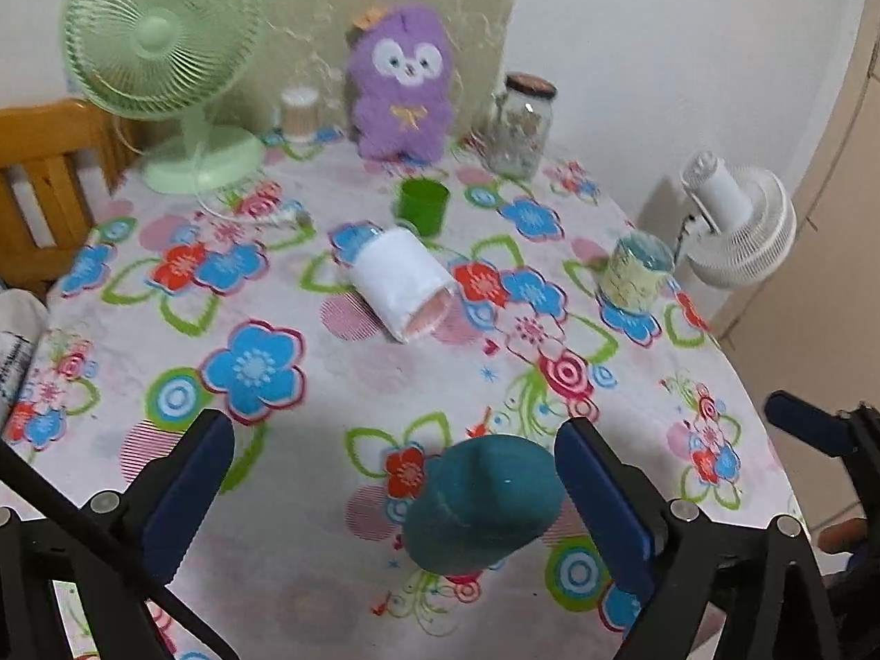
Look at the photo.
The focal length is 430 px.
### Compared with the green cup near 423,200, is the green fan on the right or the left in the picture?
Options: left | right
left

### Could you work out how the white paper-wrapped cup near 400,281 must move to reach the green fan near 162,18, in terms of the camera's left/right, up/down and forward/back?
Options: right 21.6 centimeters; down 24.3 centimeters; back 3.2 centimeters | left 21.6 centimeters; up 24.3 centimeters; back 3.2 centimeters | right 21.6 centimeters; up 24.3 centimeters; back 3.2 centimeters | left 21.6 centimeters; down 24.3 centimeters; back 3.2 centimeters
left 21.6 centimeters; up 24.3 centimeters; back 3.2 centimeters

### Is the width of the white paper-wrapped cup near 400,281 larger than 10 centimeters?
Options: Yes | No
No

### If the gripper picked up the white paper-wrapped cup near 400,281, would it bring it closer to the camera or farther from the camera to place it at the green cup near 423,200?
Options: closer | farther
farther

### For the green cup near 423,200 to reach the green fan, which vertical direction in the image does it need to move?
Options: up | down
up

